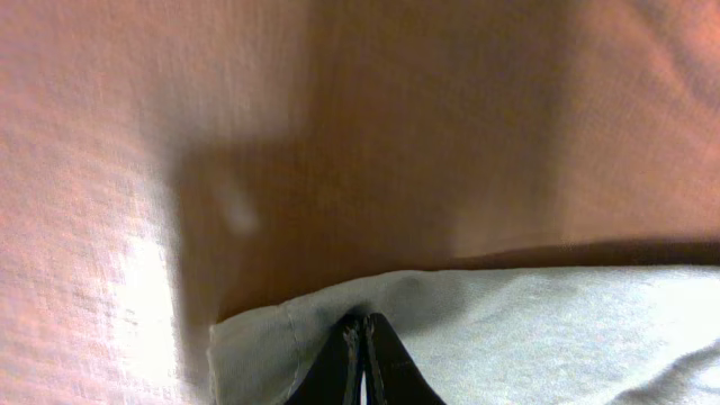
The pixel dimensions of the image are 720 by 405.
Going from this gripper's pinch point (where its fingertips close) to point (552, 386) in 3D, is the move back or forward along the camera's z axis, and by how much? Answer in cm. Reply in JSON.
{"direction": "forward", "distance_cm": 2.1}

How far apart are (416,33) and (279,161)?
0.04 metres

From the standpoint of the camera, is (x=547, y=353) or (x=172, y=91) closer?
(x=172, y=91)

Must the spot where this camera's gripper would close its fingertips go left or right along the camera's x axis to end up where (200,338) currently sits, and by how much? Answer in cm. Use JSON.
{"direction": "left", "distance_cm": 4.0}

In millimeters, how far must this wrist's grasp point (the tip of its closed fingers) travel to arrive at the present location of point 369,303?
8

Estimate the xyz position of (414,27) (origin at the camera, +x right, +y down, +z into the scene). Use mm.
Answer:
(12, -40, 83)

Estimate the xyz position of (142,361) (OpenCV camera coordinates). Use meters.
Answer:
(-0.055, 0.039, 0.090)

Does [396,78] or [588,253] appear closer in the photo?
[396,78]

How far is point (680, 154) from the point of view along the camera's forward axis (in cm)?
10.5

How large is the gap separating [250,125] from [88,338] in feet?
0.21

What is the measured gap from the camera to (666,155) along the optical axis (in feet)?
0.34

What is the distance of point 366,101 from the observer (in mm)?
85

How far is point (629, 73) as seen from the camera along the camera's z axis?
0.315ft

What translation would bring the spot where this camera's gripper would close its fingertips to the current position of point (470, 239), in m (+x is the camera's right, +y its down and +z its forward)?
(0.030, -0.024, 0.004)

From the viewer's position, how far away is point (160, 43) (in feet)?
0.24

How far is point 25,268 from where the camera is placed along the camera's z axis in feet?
0.26

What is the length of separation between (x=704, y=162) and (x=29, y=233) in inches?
6.99

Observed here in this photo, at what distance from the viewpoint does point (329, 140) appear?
86 millimetres

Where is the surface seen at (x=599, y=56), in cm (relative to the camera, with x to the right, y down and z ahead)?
(6.1, -3.8, 9.3)

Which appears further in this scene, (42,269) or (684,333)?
(684,333)

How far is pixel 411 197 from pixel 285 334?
4.7 centimetres

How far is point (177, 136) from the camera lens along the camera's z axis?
0.261 feet

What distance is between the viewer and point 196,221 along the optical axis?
8.5 centimetres

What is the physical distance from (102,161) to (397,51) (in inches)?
2.73
